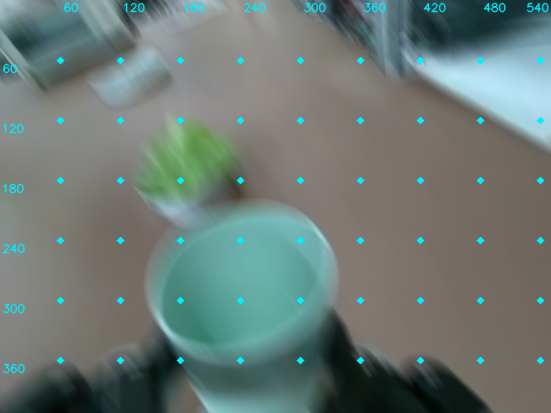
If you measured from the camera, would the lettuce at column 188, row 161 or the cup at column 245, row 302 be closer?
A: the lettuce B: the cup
B

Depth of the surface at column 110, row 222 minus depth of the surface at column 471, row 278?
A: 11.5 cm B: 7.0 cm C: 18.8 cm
C

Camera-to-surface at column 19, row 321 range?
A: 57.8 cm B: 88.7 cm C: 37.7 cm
C

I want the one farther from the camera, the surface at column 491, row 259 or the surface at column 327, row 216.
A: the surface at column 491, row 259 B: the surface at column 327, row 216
B

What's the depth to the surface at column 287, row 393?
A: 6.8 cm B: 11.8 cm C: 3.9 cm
B

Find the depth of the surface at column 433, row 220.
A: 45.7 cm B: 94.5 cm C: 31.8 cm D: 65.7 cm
C

